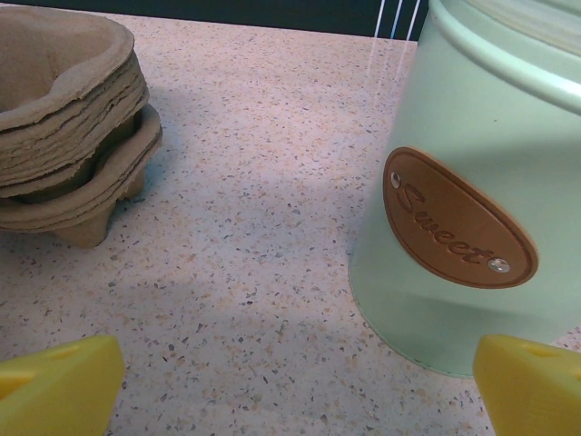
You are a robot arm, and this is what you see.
What is the distance between the camera and the stacked brown pulp cup carriers near (x=64, y=119), in cm? Answer: Somewhere near 13.5 centimeters.
From the camera, how far is the spot at pixel (x=518, y=124), in cm? Answer: The spot at pixel (x=518, y=124) sits about 8.1 centimeters away.
Which one is more distant from the lens: the spot at pixel (x=82, y=410) or the spot at pixel (x=209, y=259)? Answer: My answer is the spot at pixel (x=209, y=259).
Can you estimate how far the stacked brown pulp cup carriers near (x=64, y=119) is from the spot at pixel (x=518, y=124), in cm? Answer: Roughly 15.1 centimeters in a straight line.
Between the spot at pixel (x=156, y=156) and the spot at pixel (x=250, y=16), how far is it, in cm? Answer: Roughly 24.2 centimeters in a straight line.
Which object, the spot at pixel (x=156, y=156) or the spot at pixel (x=425, y=24), has more distance to the camera? Answer: The spot at pixel (x=156, y=156), it's more distant.
Estimate depth: the spot at pixel (x=250, y=16). (in cm) Answer: I'd say 40.2 centimeters.
how far away is the spot at pixel (x=339, y=282) from the camera in this shot
(in cm) Answer: Estimated at 19.7 centimeters.
